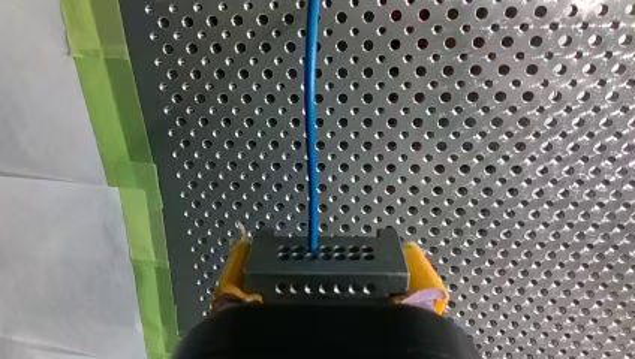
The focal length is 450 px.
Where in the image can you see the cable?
[312, 118]

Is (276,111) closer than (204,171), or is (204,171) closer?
(276,111)

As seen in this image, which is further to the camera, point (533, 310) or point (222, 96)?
point (533, 310)

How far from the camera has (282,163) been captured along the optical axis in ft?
1.29

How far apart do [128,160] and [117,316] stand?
19.8 cm

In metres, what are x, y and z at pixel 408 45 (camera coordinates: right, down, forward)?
(0.067, -0.110, 0.339)

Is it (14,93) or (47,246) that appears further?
(47,246)

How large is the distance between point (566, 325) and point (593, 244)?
3.54 inches

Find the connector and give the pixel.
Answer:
[327, 262]

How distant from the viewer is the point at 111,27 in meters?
0.36

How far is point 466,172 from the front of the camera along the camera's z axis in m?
0.38

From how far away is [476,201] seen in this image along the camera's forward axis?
38.8cm

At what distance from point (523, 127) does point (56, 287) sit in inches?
20.03

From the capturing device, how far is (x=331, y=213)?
16.11 inches

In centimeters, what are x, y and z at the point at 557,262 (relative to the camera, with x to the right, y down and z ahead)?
(21.1, 6.2, 40.0)

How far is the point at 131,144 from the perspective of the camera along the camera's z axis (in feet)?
1.33

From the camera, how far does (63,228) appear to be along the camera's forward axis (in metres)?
0.47

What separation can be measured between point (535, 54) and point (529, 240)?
158 mm

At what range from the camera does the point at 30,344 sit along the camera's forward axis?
0.57m
